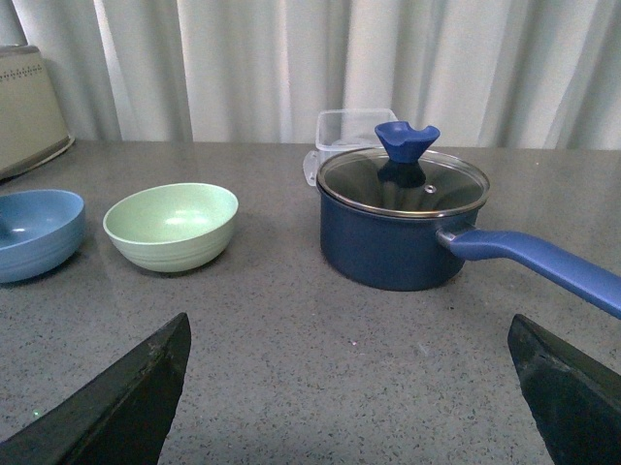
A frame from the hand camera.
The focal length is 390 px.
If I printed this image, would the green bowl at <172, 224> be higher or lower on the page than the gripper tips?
Higher

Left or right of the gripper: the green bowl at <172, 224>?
Left

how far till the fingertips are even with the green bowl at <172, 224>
Approximately 32.2 centimeters

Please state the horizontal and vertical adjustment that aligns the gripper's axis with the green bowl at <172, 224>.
Left by 17.2 centimeters; down by 14.4 centimeters

